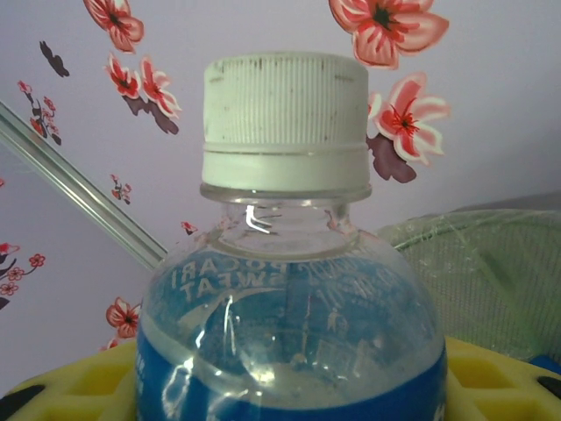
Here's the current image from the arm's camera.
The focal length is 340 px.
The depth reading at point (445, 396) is 6 cm.
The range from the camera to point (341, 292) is 7 cm.
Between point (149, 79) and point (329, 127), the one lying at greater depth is point (149, 79).
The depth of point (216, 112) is 8 cm.
